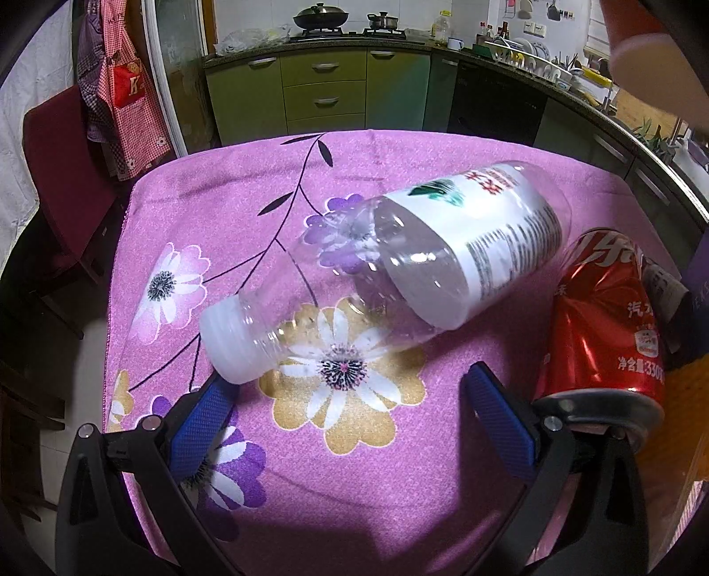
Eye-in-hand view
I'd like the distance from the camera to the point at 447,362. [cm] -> Estimated at 11.8 centimeters.
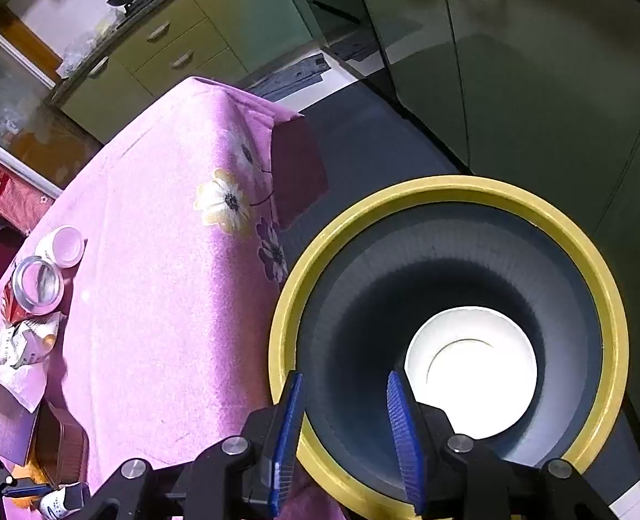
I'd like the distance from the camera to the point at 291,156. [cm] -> Estimated at 46.6 centimeters.
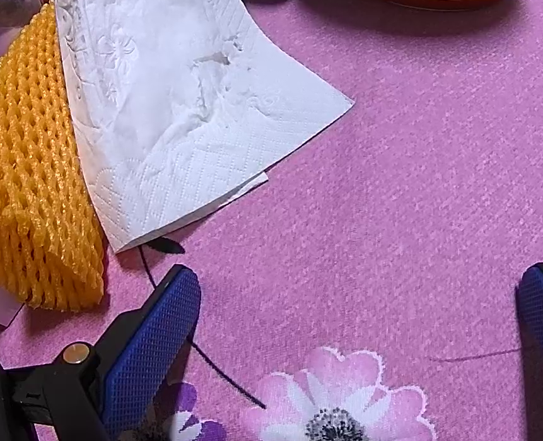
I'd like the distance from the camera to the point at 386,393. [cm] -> Estimated at 10.0 centimeters.
